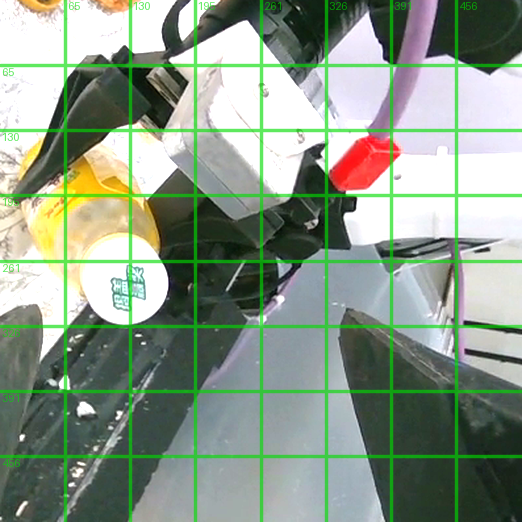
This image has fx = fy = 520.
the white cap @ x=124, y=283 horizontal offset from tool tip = Left 24 millimeters.
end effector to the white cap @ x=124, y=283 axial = 28 millimeters.
